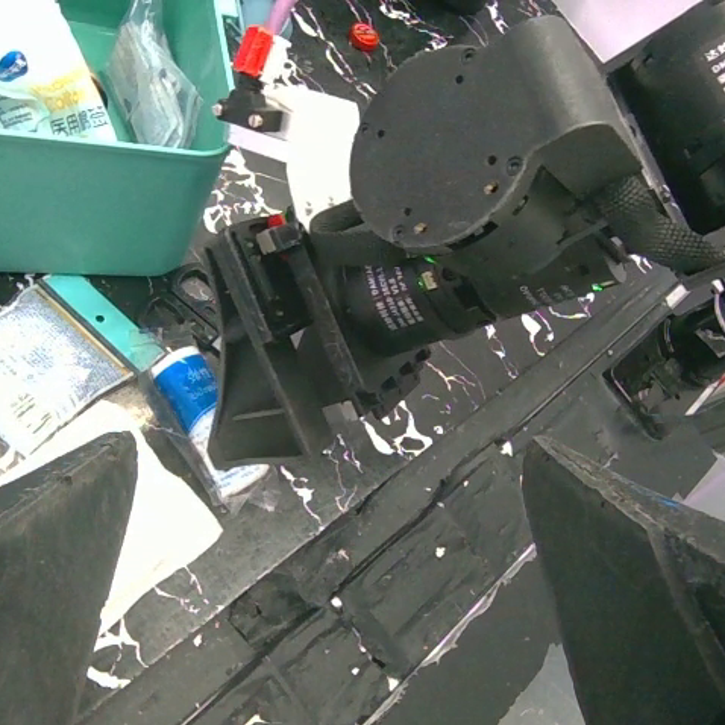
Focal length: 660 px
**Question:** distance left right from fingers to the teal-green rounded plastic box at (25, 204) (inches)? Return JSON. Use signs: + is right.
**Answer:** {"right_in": -5.8}

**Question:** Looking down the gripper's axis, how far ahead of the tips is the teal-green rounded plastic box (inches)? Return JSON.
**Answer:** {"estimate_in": 7.1}

